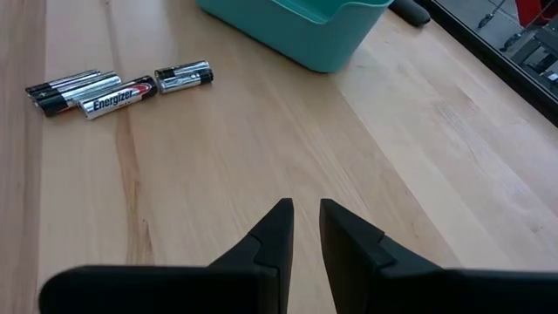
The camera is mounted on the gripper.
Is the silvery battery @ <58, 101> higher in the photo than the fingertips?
Yep.
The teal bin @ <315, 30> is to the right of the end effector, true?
Yep
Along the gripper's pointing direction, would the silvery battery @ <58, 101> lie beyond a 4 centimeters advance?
Yep
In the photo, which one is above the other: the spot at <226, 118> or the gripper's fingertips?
The spot at <226, 118> appears above the gripper's fingertips in the photo.
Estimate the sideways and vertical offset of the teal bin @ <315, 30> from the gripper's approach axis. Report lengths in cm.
The gripper should go 1.9 centimeters right and 7.5 centimeters up.
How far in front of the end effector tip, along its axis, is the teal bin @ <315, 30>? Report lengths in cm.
Roughly 17.2 centimeters ahead of the tips.
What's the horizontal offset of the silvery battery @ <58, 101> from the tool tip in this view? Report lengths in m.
My estimate is 0.150 meters left.
